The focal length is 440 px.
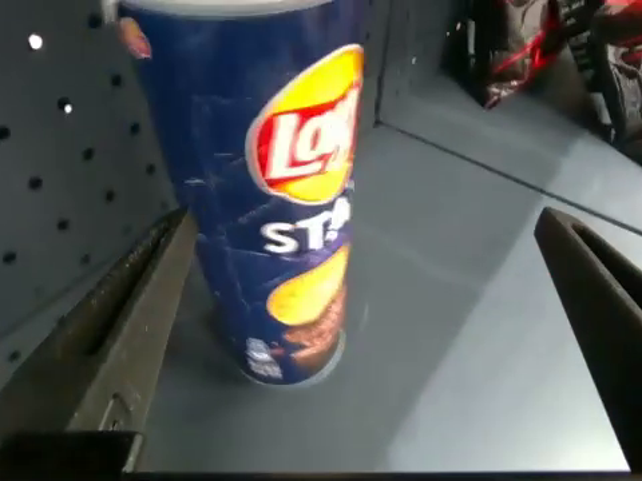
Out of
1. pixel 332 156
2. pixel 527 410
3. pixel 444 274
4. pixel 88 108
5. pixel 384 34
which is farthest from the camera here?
pixel 384 34

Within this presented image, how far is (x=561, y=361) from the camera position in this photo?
0.25 meters

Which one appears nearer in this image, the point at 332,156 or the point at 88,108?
the point at 332,156

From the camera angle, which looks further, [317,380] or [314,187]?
[317,380]

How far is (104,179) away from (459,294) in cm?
20.8

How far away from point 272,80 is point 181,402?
0.18m

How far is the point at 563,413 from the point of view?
22.5 cm

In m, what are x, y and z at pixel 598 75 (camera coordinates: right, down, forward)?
(0.234, -0.140, 0.363)

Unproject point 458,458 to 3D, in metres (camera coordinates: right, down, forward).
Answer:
(0.066, 0.106, 0.207)

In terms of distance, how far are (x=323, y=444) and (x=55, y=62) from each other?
0.650 ft

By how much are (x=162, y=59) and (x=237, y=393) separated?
172mm

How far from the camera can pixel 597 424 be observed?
8.75 inches

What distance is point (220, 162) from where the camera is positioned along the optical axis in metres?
0.12

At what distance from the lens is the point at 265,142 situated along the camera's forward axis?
0.386ft

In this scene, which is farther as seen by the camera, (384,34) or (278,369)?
(384,34)

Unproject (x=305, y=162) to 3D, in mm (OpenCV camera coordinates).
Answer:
(-4, -22, 126)

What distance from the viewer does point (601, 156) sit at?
36.8 cm

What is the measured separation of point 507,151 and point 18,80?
1.121 feet

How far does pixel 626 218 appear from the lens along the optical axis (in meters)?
0.32

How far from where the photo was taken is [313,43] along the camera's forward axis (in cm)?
10.3

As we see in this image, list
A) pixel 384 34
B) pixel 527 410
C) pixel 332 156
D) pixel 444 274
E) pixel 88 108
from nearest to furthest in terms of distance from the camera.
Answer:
pixel 332 156, pixel 88 108, pixel 527 410, pixel 444 274, pixel 384 34

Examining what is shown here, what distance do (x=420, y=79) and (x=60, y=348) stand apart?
0.41 m

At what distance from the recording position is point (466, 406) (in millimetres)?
225
